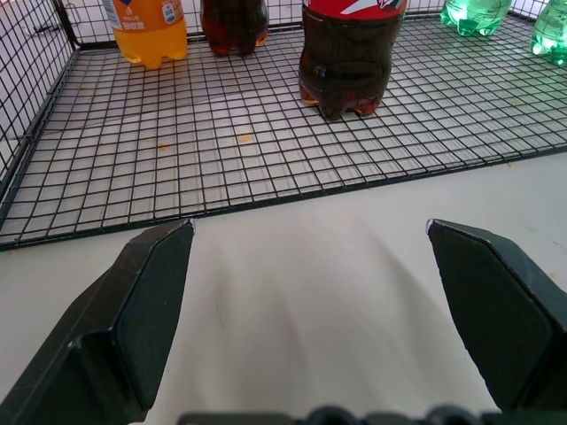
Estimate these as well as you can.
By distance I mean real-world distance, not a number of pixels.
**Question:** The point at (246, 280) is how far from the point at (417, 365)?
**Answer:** It comes to 7.3 centimeters.

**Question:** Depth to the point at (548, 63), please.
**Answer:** About 31.6 centimeters from the camera.

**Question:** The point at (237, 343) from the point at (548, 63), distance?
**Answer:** Roughly 36.9 centimeters.

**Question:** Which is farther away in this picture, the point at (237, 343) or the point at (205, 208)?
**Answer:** The point at (205, 208).

